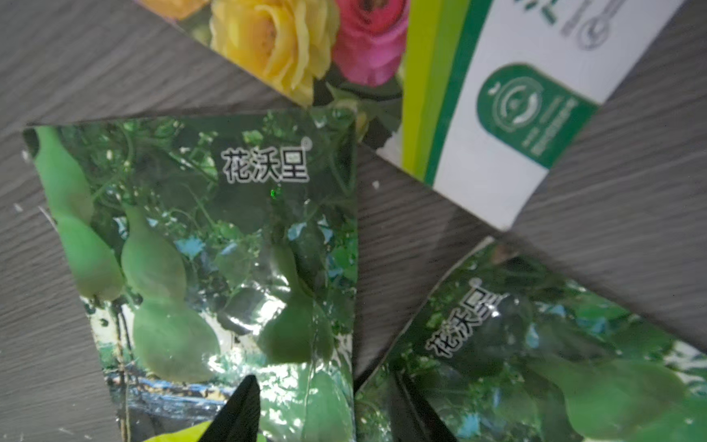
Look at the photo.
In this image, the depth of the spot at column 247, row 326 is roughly 3.8 in.
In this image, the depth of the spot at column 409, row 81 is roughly 2.7 in.
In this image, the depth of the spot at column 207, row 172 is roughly 3.2 in.
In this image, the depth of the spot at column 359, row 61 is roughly 2.7 in.
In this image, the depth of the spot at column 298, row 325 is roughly 3.7 in.
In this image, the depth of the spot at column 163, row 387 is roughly 4.3 in.
